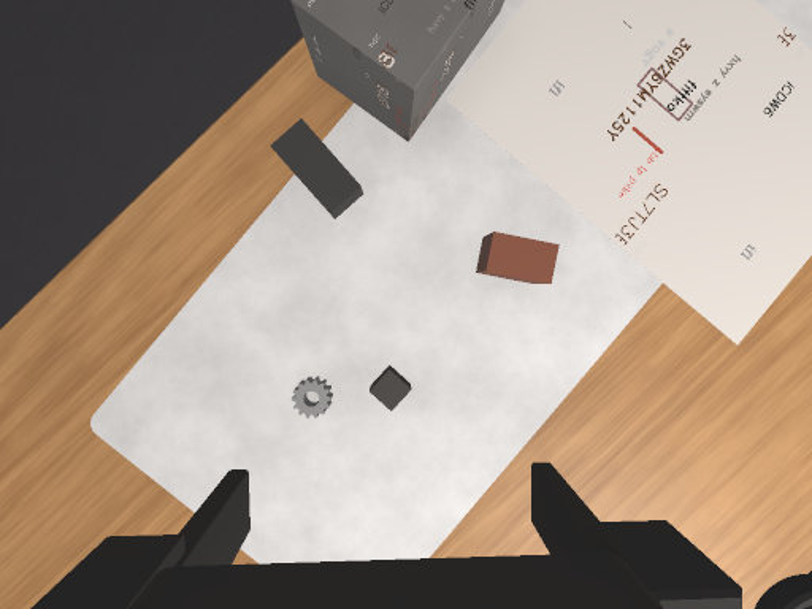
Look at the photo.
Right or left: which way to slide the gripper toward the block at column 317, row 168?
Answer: Left
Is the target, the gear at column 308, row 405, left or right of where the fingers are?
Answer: Left
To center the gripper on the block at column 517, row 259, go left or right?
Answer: Right
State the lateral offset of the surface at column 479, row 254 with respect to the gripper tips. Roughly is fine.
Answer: Right 7 cm
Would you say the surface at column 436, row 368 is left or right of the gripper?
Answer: Right
